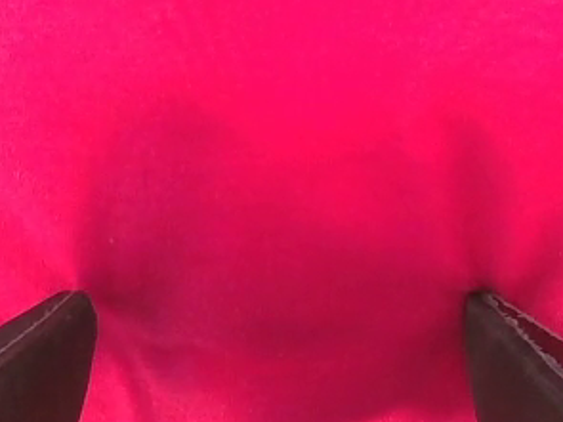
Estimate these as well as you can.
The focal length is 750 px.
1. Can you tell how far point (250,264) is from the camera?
Around 14.5 cm.
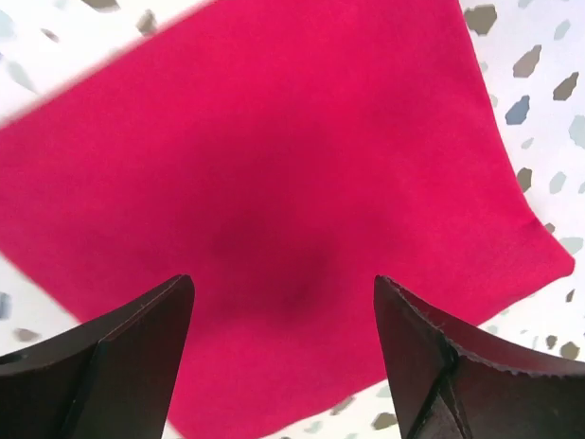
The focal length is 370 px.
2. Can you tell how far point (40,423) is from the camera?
Around 6.2 cm.
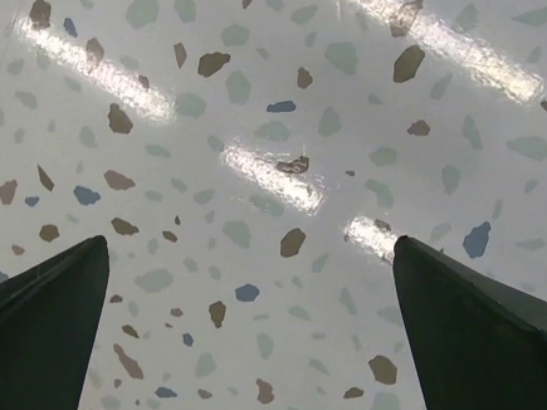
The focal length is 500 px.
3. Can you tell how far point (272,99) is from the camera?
Around 27.5 cm.
